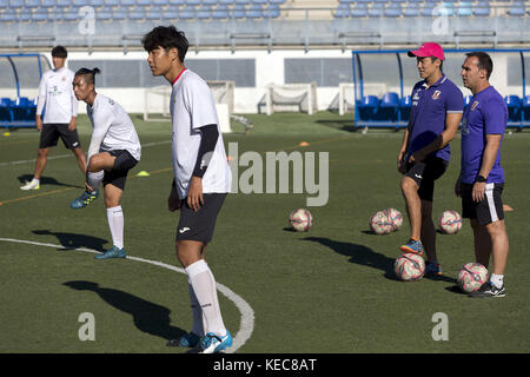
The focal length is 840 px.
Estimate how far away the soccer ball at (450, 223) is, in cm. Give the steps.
Opposite edges: (438, 222), (462, 222)
True size ~ 29.5 cm
Size in pixels = 462 - 438 = 24 px
Distance from the camera = focal length * true size / size in pixels = 840 * 29.5 / 24 = 1032.5 cm
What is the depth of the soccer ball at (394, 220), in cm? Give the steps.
Opposite edges: (390, 207), (398, 229)
True size ~ 27.9 cm
Size in pixels = sqrt((398 - 390)**2 + (229 - 207)**2) = 23 px
Distance from the camera = focal length * true size / size in pixels = 840 * 27.9 / 23 = 1019.0 cm
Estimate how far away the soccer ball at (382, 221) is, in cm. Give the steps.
Opposite edges: (381, 210), (381, 235)
True size ~ 29.4 cm
Size in pixels = 235 - 210 = 25 px
Distance from the camera = focal length * true size / size in pixels = 840 * 29.4 / 25 = 987.8 cm
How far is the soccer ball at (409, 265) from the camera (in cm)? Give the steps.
Opposite edges: (393, 266), (425, 266)
True size ~ 29.3 cm
Size in pixels = 425 - 393 = 32 px
Distance from the camera = focal length * true size / size in pixels = 840 * 29.3 / 32 = 769.1 cm
